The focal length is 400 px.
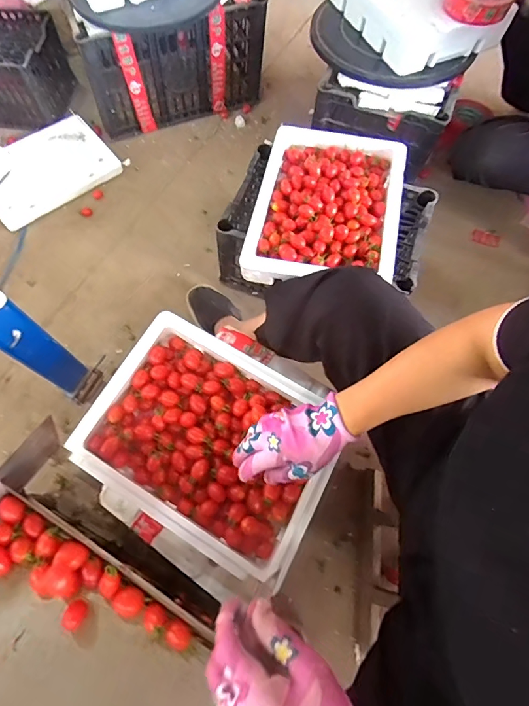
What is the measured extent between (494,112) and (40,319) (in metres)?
1.353

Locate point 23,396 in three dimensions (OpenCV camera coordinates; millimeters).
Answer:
(-528, 93, 856)

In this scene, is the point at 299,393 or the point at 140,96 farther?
the point at 140,96

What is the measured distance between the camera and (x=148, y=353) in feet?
2.088

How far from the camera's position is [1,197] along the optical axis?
956 millimetres

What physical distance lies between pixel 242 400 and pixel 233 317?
0.273 m

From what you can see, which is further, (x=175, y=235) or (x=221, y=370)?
(x=175, y=235)

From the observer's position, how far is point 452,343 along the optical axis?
44.9 cm

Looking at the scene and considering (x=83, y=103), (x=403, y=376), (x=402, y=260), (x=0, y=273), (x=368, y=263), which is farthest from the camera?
(x=83, y=103)

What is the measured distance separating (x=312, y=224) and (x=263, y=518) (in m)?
0.490

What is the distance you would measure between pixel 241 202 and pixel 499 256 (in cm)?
64.8

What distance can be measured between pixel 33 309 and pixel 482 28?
1.152 m

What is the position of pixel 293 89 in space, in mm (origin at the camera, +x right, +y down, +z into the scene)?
(92, -842, 1208)

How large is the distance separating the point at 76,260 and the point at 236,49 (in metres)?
0.757

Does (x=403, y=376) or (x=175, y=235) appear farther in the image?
(x=175, y=235)

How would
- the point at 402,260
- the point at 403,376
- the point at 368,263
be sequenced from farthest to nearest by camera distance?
the point at 402,260 > the point at 368,263 > the point at 403,376

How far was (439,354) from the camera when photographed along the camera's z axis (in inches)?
17.94

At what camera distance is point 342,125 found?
0.929m

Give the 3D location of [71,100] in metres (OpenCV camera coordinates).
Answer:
(-0.602, -0.786, 1.123)

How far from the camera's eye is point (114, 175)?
3.385 feet

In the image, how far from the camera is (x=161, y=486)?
59.9cm

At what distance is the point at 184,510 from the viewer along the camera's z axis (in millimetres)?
592

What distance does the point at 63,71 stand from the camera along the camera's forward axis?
1059 mm
